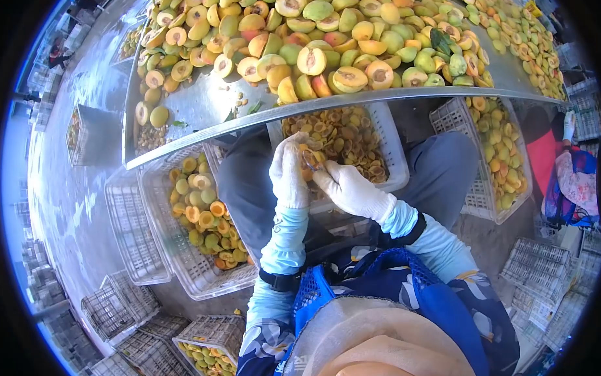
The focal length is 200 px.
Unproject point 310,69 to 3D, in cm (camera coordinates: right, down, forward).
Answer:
(1.7, -22.5, 33.3)

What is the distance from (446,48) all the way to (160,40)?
723 mm

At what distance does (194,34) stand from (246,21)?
5.40 inches

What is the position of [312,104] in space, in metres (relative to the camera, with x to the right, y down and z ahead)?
(0.021, -0.155, 0.349)

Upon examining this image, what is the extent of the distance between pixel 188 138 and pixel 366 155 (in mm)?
514

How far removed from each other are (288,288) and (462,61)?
61.2cm

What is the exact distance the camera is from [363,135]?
62.4cm

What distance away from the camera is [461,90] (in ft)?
1.011

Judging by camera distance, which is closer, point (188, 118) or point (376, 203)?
point (376, 203)

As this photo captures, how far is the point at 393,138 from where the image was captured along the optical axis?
50.8cm

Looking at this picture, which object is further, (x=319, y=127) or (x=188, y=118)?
(x=319, y=127)

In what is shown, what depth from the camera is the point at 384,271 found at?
1.003 feet

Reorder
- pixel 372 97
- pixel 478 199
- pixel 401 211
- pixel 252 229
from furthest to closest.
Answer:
pixel 478 199 → pixel 252 229 → pixel 372 97 → pixel 401 211

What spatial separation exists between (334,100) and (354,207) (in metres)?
0.203

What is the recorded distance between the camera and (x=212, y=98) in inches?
16.34

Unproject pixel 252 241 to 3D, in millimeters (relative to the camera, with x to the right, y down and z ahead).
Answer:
(-105, 117, 417)

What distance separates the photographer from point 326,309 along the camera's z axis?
209 millimetres

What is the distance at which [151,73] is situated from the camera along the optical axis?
0.354 meters

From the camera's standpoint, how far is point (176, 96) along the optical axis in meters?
0.426

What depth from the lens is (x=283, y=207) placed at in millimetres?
317

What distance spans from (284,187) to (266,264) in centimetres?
14.8

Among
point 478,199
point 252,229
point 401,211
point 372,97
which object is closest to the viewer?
point 401,211

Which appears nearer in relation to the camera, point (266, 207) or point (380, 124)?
point (266, 207)
